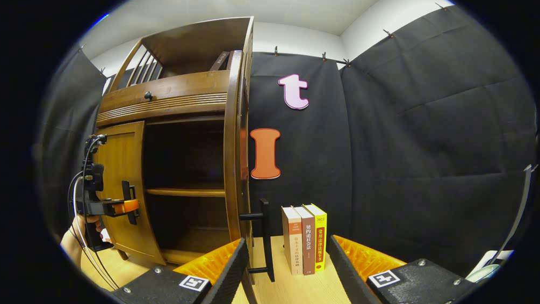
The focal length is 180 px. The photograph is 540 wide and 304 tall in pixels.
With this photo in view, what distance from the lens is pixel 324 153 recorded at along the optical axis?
3.143ft

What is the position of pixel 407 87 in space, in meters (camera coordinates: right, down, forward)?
(0.729, -0.413, 0.648)

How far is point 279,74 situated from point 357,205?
41.67 inches

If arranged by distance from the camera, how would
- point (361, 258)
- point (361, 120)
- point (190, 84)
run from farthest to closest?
point (361, 120) → point (190, 84) → point (361, 258)

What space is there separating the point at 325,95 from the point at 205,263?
46.45 inches

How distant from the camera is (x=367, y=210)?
2.667ft

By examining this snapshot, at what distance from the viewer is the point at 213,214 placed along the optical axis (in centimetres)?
74.5

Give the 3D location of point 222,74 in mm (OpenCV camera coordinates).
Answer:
(-128, -227, 396)

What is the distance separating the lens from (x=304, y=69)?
1.085 meters

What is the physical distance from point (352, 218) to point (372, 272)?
40.48 inches

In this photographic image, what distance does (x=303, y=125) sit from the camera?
3.198 ft

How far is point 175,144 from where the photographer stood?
0.701 m

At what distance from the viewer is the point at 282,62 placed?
105.4cm

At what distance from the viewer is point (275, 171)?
35.08 inches

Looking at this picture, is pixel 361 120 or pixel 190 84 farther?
pixel 361 120

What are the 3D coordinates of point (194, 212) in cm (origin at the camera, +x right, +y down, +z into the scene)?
(-37.1, 32.5, 72.4)

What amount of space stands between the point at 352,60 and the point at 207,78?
4.180 ft

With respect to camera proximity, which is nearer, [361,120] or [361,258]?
[361,258]

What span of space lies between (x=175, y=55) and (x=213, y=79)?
0.613 metres

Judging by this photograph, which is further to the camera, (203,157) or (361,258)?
(203,157)

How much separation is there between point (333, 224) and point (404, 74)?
1095 millimetres

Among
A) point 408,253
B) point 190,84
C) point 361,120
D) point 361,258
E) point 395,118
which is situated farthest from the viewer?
point 361,120

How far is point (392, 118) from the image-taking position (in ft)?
2.478
